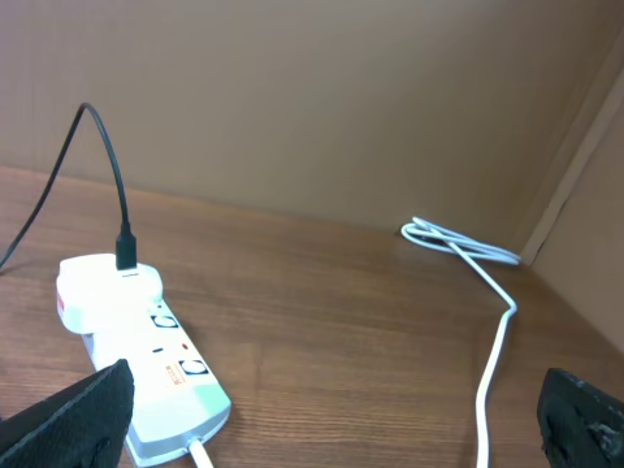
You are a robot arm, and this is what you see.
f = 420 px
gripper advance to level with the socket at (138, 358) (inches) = 6.2
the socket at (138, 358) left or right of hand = left
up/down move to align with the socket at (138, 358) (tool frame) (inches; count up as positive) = -5.2
